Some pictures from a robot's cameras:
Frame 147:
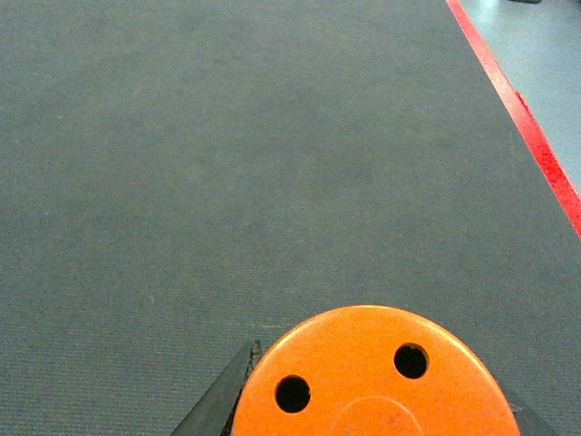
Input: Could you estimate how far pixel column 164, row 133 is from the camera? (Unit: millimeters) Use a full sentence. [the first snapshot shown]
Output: Pixel column 164, row 133 lies at roughly 435 millimeters from the camera.
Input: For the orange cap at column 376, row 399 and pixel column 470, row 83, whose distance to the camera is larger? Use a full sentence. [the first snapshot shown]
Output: Ranking the orange cap at column 376, row 399 and pixel column 470, row 83 by depth, the farther comes out as pixel column 470, row 83.
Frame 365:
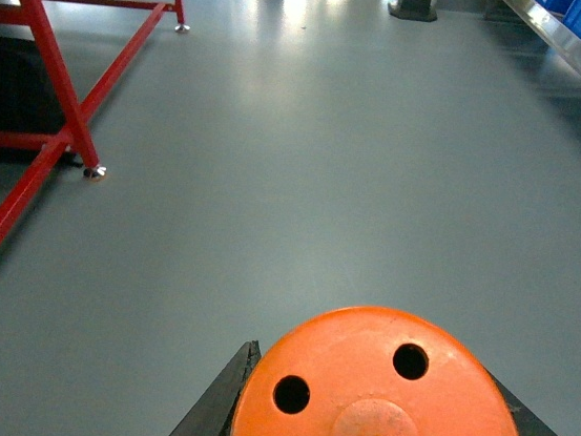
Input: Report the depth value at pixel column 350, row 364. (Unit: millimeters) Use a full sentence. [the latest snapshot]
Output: The camera sees pixel column 350, row 364 at a depth of 67 millimeters.
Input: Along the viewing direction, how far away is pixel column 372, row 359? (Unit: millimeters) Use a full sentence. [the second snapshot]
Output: The camera sees pixel column 372, row 359 at a depth of 66 millimeters.
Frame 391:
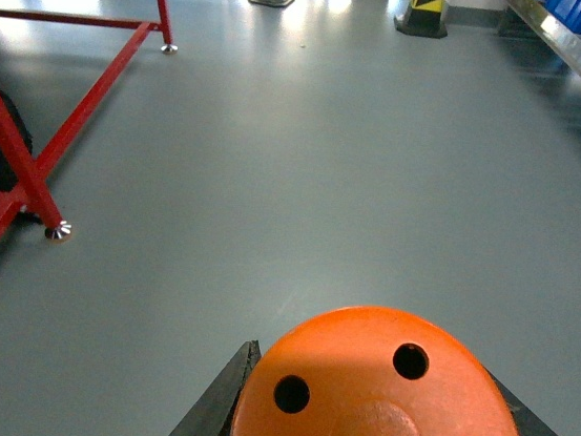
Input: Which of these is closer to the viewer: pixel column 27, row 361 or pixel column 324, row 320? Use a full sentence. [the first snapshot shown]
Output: In the depth comparison of pixel column 27, row 361 and pixel column 324, row 320, the closer one is pixel column 324, row 320.
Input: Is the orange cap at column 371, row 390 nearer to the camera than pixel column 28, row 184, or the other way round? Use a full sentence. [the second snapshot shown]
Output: Pixel column 28, row 184 and the orange cap at column 371, row 390 differ in depth, and the closer of them is the orange cap at column 371, row 390.
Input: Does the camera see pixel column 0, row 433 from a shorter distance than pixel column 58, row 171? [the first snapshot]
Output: Yes
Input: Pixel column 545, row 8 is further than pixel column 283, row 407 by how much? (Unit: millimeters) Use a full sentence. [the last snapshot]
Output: The front-to-back separation from pixel column 283, row 407 back to pixel column 545, row 8 is 2145 millimeters.
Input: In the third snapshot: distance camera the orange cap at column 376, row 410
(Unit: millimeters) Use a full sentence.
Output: The z-distance from the camera to the orange cap at column 376, row 410 is 62 millimeters.
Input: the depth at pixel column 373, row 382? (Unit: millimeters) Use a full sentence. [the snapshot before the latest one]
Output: From where the picture was taken, pixel column 373, row 382 is about 65 millimeters away.
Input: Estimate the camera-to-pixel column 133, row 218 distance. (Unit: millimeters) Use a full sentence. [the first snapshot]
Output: Measured from the camera, pixel column 133, row 218 is 345 millimeters away.
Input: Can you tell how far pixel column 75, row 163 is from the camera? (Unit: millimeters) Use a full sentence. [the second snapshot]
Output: The camera is separated from pixel column 75, row 163 by 1646 millimeters.
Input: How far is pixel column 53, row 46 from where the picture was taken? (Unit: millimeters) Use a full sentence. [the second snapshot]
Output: The camera sees pixel column 53, row 46 at a depth of 1251 millimeters.
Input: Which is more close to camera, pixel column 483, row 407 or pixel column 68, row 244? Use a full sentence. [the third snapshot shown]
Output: Comparing pixel column 483, row 407 with pixel column 68, row 244, the nearer to the camera is pixel column 483, row 407.
